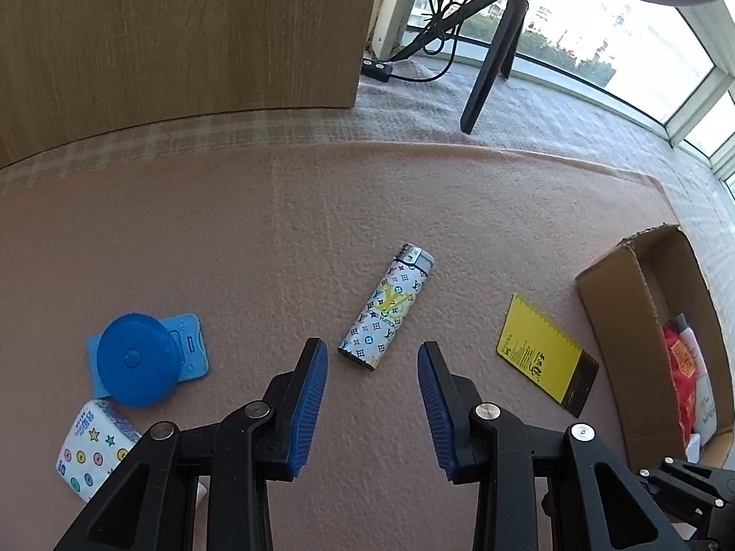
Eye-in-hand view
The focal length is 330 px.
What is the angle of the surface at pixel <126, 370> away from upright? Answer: 87°
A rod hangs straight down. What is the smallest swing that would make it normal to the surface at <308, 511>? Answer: 0°
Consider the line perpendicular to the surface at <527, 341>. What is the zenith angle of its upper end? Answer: 1°
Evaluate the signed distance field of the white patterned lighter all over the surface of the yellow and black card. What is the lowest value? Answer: 6 centimeters
